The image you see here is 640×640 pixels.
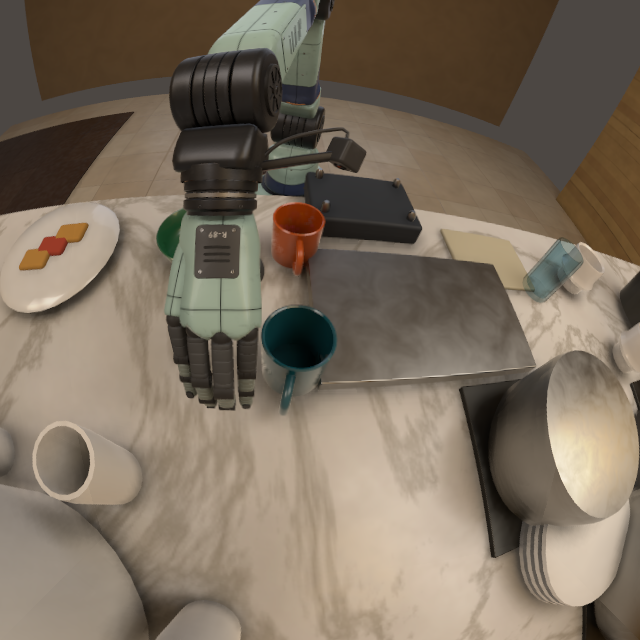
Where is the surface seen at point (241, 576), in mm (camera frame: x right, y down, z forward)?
(-91, 298, 281)

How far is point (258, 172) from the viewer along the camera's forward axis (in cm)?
22.2

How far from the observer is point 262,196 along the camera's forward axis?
626 mm

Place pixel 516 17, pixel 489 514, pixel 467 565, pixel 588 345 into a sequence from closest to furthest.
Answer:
pixel 467 565, pixel 489 514, pixel 588 345, pixel 516 17

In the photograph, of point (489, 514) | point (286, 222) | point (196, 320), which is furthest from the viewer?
point (286, 222)

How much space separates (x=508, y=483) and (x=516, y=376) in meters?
0.221

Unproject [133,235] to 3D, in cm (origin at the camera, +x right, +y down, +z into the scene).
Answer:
(-34.9, -15.8, 51.7)

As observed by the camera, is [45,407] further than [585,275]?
No

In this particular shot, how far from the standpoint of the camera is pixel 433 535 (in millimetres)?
338

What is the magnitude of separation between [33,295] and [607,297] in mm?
1415

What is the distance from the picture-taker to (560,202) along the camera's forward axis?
3.139m

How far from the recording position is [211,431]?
0.371 meters

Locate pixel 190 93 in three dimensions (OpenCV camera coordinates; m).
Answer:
(-0.093, -0.163, 0.177)

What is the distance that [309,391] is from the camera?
416 mm

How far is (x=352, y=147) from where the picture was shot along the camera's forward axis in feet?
0.746

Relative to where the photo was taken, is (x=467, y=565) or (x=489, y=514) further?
(x=489, y=514)

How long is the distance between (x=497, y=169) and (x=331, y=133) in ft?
6.812

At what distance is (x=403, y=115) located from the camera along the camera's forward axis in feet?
11.416

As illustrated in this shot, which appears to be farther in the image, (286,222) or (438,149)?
(438,149)

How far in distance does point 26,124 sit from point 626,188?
7443 millimetres

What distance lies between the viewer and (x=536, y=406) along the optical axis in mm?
325

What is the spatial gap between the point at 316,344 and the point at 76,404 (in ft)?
1.159

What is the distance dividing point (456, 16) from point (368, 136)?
294.1 cm
